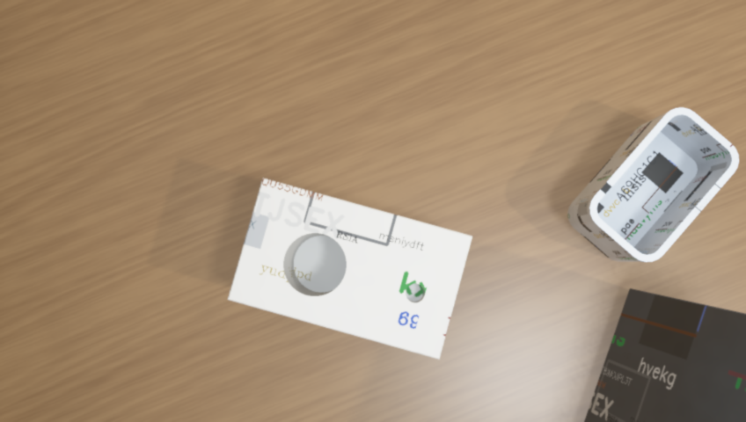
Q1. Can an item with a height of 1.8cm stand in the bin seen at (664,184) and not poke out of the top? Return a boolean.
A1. true

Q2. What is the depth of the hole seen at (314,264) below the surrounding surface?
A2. 3.6cm

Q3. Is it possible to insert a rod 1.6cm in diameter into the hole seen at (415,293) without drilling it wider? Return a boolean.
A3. false

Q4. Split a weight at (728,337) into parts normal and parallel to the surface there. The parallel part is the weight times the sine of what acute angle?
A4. 76 deg

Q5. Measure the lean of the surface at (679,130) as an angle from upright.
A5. 0 deg

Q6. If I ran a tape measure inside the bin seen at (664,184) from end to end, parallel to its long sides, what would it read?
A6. 6.2cm

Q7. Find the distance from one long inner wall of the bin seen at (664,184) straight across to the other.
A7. 3.4cm

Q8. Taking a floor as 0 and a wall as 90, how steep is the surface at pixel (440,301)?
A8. 0 deg

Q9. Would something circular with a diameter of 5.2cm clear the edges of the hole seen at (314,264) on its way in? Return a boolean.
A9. false

